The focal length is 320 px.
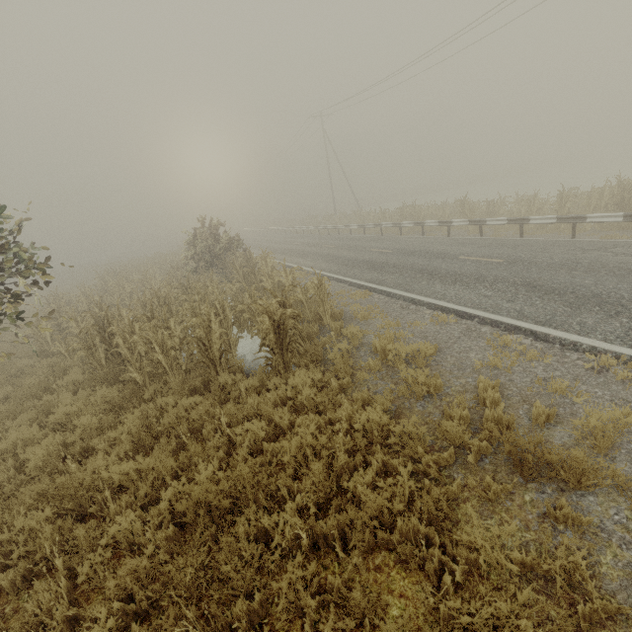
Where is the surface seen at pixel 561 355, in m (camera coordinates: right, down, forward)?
(4.34, 0.69, 5.59)

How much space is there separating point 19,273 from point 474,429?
9.45 m

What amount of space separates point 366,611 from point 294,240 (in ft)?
91.9

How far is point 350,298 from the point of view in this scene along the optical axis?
11.0 meters

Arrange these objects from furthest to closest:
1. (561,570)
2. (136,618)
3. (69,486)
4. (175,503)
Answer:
(69,486)
(175,503)
(136,618)
(561,570)

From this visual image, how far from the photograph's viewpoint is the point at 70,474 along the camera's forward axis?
5.58 metres

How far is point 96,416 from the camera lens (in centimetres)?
666

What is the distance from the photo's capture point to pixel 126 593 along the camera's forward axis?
334 centimetres

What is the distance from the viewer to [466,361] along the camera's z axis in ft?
19.8

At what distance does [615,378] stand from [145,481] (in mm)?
7169

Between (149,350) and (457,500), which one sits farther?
(149,350)

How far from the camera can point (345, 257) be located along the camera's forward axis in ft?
54.9

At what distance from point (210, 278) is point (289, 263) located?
306 inches

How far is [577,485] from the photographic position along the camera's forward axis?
3.38 metres

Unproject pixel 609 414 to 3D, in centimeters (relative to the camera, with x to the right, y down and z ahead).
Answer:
(320, 107, 344)

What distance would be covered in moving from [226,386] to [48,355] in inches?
354

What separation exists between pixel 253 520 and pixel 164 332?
5.14 meters

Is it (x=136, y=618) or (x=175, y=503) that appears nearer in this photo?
(x=136, y=618)

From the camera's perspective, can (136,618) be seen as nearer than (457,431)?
Yes

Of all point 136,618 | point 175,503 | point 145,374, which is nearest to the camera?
point 136,618

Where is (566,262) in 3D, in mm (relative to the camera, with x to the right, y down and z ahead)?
(7272, -1563, 9180)

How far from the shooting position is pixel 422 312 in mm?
8586

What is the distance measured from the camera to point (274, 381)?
6.46 meters
